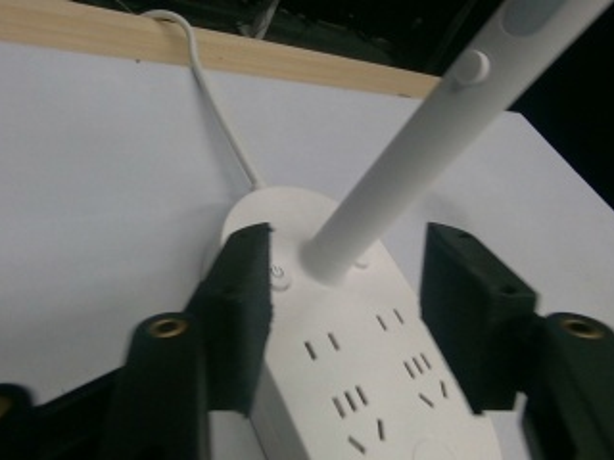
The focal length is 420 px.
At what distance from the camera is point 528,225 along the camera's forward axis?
1.357 ft

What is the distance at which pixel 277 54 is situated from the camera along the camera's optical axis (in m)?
0.421

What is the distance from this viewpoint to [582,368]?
2.29 inches

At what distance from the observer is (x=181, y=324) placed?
0.069 metres

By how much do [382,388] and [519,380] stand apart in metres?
0.104

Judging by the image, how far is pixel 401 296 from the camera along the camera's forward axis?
0.213 meters

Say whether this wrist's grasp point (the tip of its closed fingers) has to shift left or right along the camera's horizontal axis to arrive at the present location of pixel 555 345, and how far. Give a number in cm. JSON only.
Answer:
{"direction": "right", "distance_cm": 2.8}

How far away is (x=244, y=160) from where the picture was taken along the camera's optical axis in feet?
0.809

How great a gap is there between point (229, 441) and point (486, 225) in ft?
0.976

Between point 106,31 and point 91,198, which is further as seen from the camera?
point 106,31

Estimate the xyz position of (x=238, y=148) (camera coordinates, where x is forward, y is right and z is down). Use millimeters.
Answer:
(252, -41, -49)

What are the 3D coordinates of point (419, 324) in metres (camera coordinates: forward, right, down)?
(0.207, 0.056, 0.047)

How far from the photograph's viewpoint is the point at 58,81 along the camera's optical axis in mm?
235

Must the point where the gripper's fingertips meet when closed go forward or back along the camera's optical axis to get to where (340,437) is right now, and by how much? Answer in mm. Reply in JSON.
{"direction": "forward", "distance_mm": 37}

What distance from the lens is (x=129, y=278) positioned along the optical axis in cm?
18.5

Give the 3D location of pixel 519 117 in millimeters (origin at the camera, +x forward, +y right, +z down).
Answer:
(619, 318, -168)

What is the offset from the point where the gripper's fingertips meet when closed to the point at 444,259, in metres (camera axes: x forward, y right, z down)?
(-0.022, 0.019, -0.001)

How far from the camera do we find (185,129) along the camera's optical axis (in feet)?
0.853

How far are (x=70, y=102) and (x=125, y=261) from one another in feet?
0.347

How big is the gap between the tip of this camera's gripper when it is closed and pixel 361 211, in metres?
0.055

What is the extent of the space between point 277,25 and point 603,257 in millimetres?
1984

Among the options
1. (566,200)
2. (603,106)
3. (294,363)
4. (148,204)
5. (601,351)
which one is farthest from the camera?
(603,106)

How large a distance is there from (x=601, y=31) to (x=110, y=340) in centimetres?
127.8

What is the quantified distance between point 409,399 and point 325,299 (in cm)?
5.5

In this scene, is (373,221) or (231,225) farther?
(231,225)

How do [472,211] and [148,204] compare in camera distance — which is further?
[472,211]

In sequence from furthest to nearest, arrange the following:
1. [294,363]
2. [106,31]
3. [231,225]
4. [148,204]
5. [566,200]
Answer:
[566,200], [106,31], [148,204], [231,225], [294,363]
